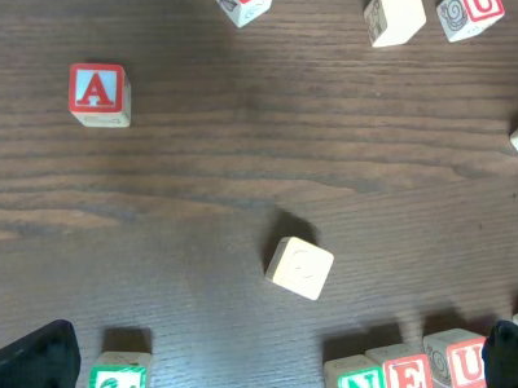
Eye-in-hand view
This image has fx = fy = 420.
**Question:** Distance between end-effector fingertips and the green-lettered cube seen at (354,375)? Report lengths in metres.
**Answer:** 0.178 metres.

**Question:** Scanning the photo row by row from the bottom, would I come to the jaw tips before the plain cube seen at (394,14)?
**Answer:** Yes.

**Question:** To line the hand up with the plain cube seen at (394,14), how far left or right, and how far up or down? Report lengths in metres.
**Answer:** Right: 0.081 metres, then up: 0.058 metres.

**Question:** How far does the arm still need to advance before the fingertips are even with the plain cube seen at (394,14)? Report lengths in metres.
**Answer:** 0.244 metres.

